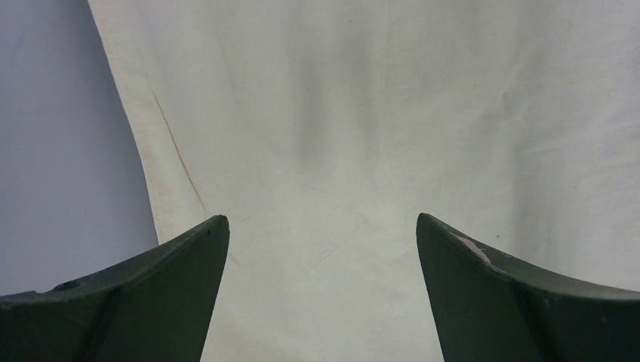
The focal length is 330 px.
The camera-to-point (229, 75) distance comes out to 238 mm.
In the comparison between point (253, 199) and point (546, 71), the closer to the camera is point (546, 71).
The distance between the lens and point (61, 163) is 248 mm.
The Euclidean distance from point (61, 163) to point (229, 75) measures 147 mm.
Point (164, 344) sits 89 mm from the camera.
